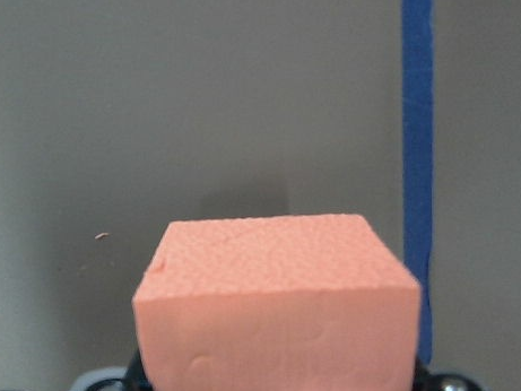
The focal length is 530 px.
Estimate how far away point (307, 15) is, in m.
0.170
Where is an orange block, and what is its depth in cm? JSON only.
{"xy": [278, 321], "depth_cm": 11.6}
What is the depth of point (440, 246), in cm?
18.4
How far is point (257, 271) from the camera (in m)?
0.127
